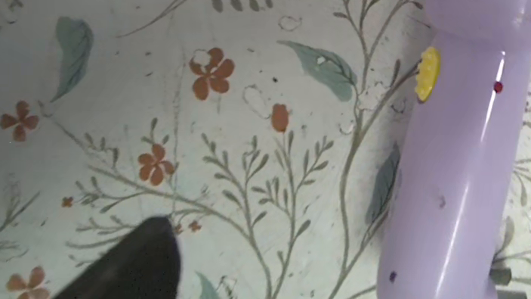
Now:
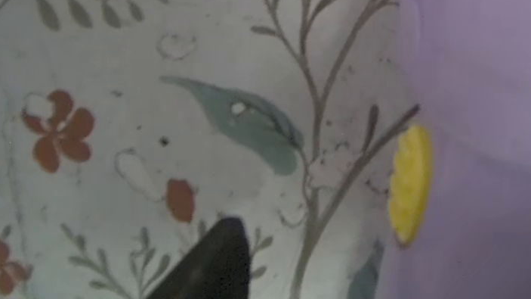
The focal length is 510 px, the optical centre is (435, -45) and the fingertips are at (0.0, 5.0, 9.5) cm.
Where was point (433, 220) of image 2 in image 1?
[441, 82]
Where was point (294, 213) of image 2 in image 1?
[348, 126]
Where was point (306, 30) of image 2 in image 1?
[363, 16]
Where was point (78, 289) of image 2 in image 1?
[206, 180]
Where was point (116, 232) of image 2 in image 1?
[236, 139]
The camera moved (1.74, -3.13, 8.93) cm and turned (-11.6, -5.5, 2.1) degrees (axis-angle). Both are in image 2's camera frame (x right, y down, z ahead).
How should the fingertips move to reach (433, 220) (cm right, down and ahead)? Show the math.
In image 1: (441, 82)
Lens distortion: small
Corrected for the turn = (441, 82) rotated by (11.6, 5.5, -2.1) degrees = (492, -25)
Parallax in y = -25 − 220 = -245 px
Pixels from centre = -25 − (-45) = 20 px
Depth = (focal length × move down − pixels from centre × move ahead) ÷ parallax = (510 × (-3.13) − 20 × 8.93) ÷ (-245) = (-1596.3 − 178.6) ÷ (-245) = -1774.9 ÷ (-245) = 7.2 cm
Right of the camera ≈ 0.0 cm
Down from the camera ≈ 3.5 cm
From the fingertips = (right, down, depth) − fingertips = (0.0, 3.5, 7.2) − (0.0, 5.0, 9.5) = (0.0, -1.5, -2.3) cm
Between the fingers? no
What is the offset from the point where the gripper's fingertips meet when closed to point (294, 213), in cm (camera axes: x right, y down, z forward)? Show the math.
In image 1: (348, 126)
Lens distortion: small
Corrected for the turn = (348, 126) rotated by (11.6, 5.5, -2.1) degrees = (405, 18)
Parallax in y = 18 − 213 = -195 px
Pixels from centre = 18 − (-45) = 63 px
Depth = (focal length × move down − pixels from centre × move ahead) ÷ parallax = (510 × (-3.13) − 63 × 8.93) ÷ (-195) = (-1596.3 − 562.59) ÷ (-195) = -2158.89 ÷ (-195) = 11.1 cm
Right of the camera ≈ -3.0 cm
Down from the camera ≈ 5.3 cm
From the fingertips = (right, down, depth) − fingertips = (-3.0, 5.3, 11.1) − (0.0, 5.0, 9.5) = (-3.0, 0.3, 1.6) cm
Between the fingers? maybe
